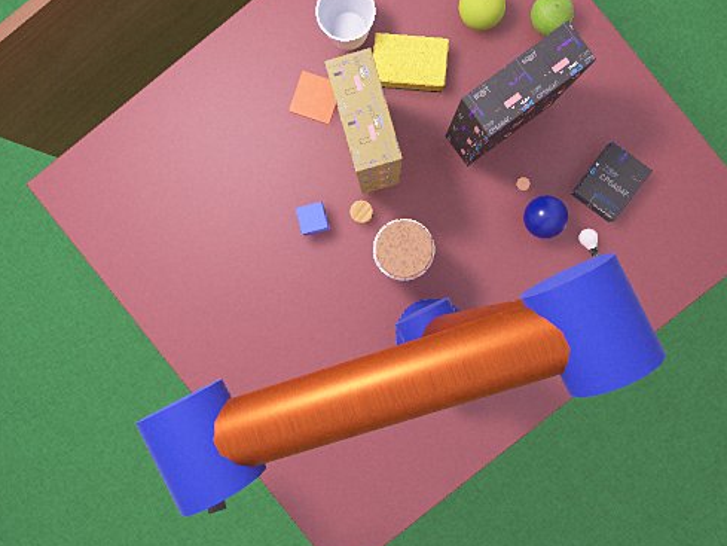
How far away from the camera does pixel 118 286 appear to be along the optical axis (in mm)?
1039

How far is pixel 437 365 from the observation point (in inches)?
21.13

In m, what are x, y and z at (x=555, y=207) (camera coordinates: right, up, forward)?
(0.286, 0.097, 0.952)

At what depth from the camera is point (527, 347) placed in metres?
0.524

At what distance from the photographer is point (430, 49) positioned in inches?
38.84

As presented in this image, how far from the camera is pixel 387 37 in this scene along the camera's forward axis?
0.989 m

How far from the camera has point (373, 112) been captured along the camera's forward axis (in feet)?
2.639

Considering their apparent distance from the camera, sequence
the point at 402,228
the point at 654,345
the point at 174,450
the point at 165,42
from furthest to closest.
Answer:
1. the point at 165,42
2. the point at 402,228
3. the point at 174,450
4. the point at 654,345

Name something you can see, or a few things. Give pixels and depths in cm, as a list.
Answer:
- cube (312, 219): 98.7 cm
- box (518, 92): 79.9 cm
- ball (546, 216): 95.0 cm

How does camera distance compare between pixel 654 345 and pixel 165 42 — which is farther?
pixel 165 42

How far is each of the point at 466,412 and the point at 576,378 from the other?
0.512m

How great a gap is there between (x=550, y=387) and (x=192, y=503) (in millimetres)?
636

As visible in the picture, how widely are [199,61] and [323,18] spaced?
214 mm

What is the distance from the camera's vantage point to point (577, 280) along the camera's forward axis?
1.660ft

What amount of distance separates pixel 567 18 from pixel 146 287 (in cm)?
77.5

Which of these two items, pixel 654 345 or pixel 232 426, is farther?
pixel 232 426

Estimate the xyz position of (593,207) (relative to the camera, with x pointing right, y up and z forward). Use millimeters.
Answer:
(358, 101, 993)

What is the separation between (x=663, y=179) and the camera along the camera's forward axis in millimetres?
1010
